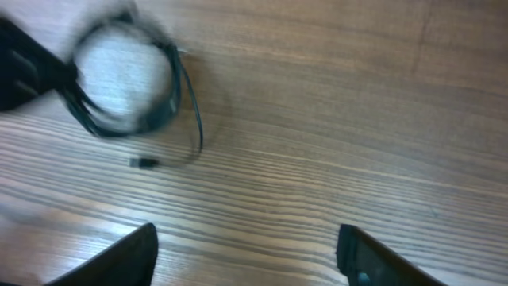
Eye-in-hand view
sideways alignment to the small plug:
14.4 cm left
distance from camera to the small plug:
33.9 cm
